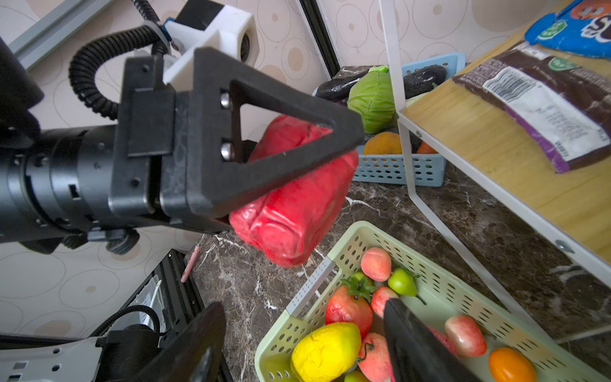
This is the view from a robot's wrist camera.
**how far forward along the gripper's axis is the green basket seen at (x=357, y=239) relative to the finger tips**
0.163 metres

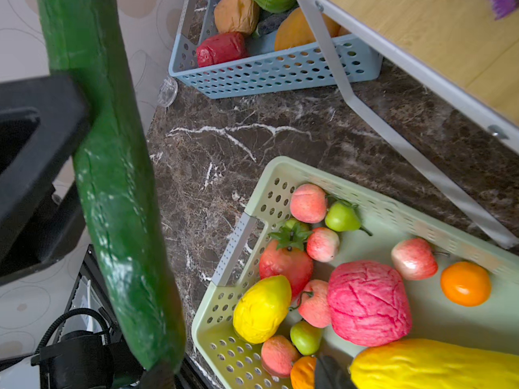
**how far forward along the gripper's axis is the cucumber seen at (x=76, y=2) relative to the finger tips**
0.050 metres

